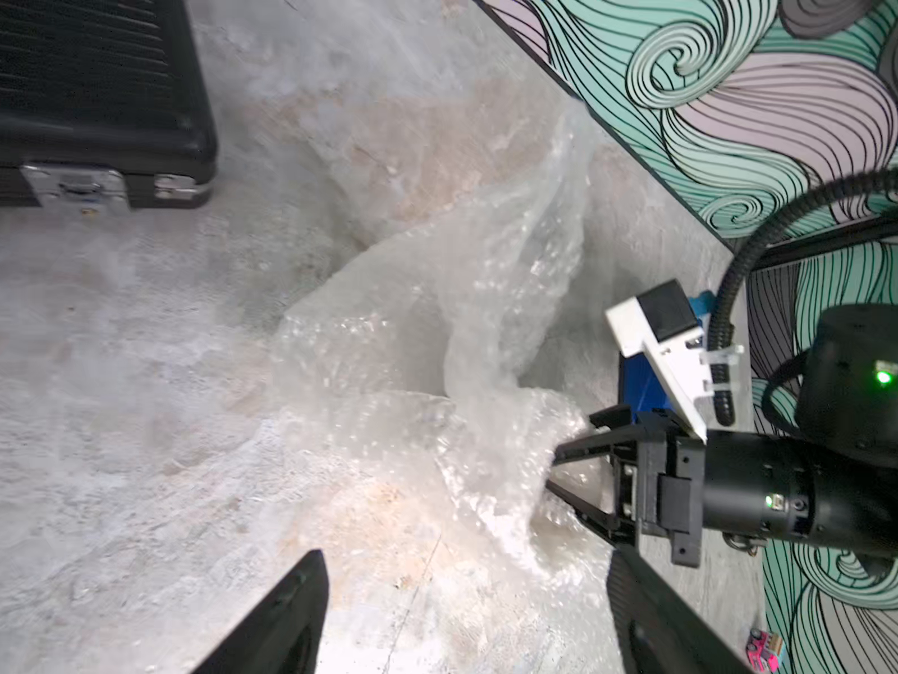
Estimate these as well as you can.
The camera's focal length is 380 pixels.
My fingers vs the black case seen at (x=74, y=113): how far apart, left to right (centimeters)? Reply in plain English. To line the gripper up with the black case seen at (x=74, y=113), it needs to move 15.1cm to the left.
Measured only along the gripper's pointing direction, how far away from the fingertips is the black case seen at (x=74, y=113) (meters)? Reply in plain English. The remaining forward travel before the fingers are even with the black case seen at (x=74, y=113) is 0.104m.
